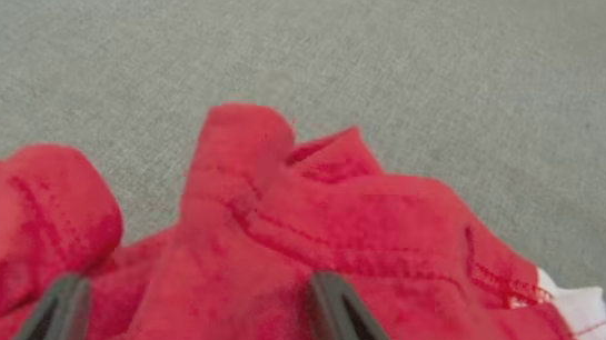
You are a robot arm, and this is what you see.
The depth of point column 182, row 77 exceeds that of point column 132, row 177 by 1.8 inches.
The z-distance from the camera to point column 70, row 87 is 8.1 inches.
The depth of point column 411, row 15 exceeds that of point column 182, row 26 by 2.4 inches.
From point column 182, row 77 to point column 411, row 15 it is 5.7 inches.
